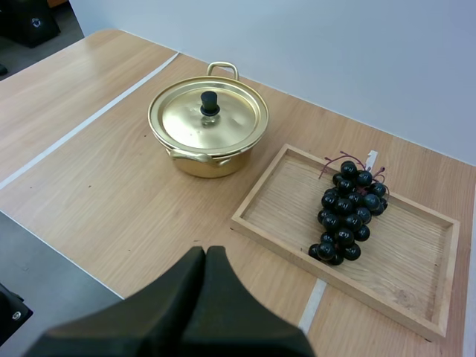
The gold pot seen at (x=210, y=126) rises 10.0cm from the tabletop.
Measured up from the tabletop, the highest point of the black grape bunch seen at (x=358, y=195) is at 6.0cm.
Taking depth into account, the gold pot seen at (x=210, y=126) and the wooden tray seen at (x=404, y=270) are 30.7cm apart.
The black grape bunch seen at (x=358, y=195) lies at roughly 35.6cm from the camera.
